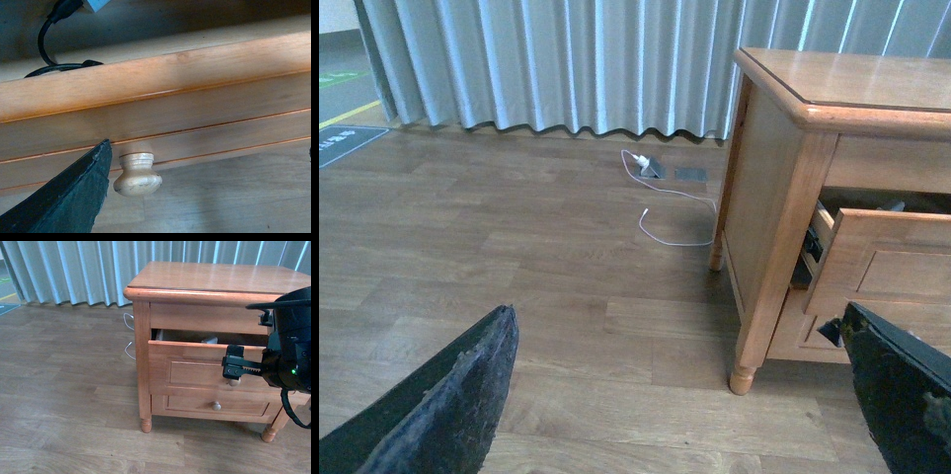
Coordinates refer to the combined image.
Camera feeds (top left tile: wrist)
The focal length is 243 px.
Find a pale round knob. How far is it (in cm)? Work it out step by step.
Location: (137, 174)
Endpoints: (137, 153), (137, 195)
Span in the image = 195 - 153 = 42 px
Real span ≈ 2.1 cm
Depth = focal length * real span / span in the image = 243 * 2.1 / 42 = 12.2 cm
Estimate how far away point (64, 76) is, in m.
0.073
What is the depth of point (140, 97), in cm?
7.2
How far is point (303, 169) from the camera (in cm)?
42.0
